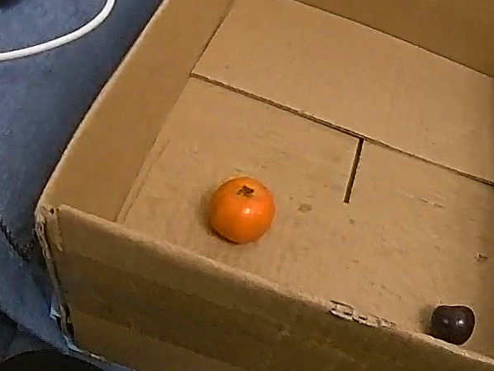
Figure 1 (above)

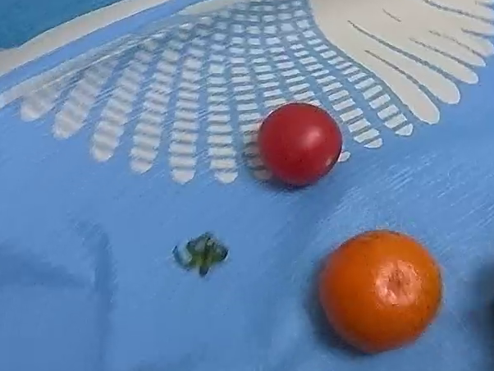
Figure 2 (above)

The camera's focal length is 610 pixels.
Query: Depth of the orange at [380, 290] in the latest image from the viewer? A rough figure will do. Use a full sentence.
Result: The estimated depth of the orange at [380, 290] in the latest image from the camera is 7 inches.
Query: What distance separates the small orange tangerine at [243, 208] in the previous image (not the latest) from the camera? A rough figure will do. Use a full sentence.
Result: The depth of the small orange tangerine at [243, 208] in the previous image (not the latest) is 14 inches.
